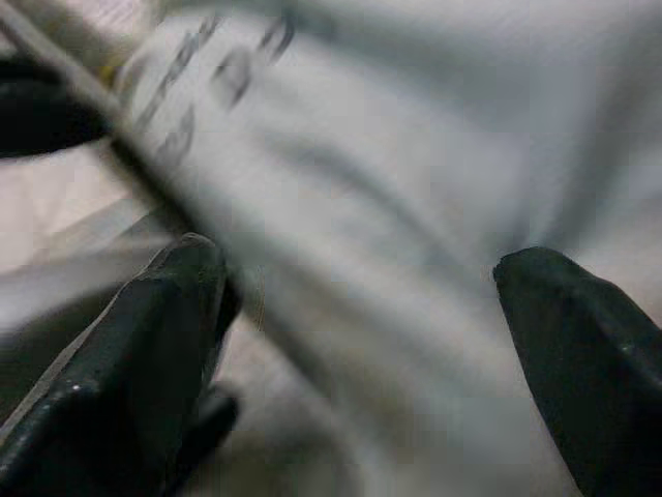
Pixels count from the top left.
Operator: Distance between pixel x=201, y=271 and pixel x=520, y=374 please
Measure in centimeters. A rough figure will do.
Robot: Approximately 7 cm.
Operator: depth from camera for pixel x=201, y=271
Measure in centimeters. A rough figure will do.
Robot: Roughly 9 cm from the viewpoint.
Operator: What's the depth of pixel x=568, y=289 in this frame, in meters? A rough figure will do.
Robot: It's 0.07 m away.
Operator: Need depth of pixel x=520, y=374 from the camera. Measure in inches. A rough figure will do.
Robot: It's about 4 in away.
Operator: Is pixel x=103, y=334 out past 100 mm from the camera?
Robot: Nope.
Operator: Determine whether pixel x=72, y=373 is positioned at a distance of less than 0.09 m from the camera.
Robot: Yep.
